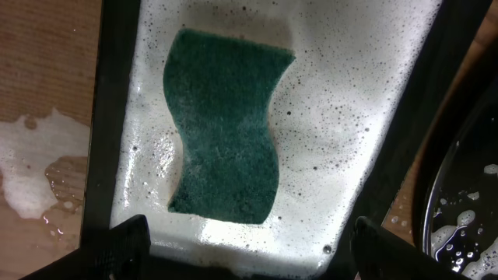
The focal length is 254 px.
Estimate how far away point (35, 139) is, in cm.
17.4
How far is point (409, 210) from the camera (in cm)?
21.2
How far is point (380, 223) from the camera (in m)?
0.206
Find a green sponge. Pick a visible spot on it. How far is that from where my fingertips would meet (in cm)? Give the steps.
Where the fingertips would meet: pixel (248, 230), depth ≈ 9.5 cm
Green sponge: pixel (226, 133), depth ≈ 17.0 cm
Ahead = object depth - fingertip depth = 17.0 - 9.5 = 7.5 cm
Right of the fingertips ≈ -1.5 cm
Down from the fingertips ≈ -3.8 cm
Distance = sqrt(ahead^2 + right^2 + down^2) = sqrt(7.5^2 + (-1.5)^2 + (-3.8)^2) = 8.5 cm
